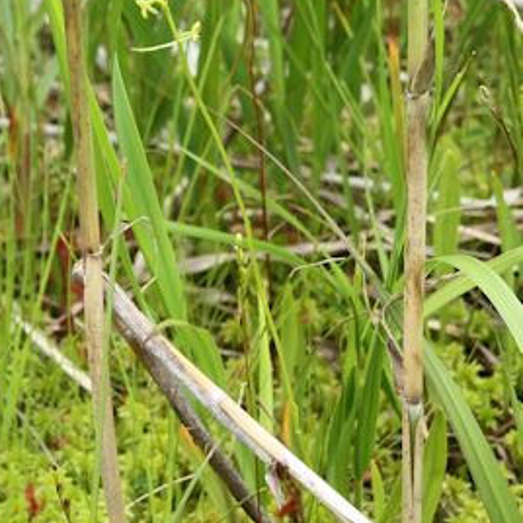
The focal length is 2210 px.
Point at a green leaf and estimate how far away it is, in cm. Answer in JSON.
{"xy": [147, 203], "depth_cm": 56.8}
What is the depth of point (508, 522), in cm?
54.9
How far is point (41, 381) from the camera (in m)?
0.74
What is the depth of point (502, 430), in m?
0.72
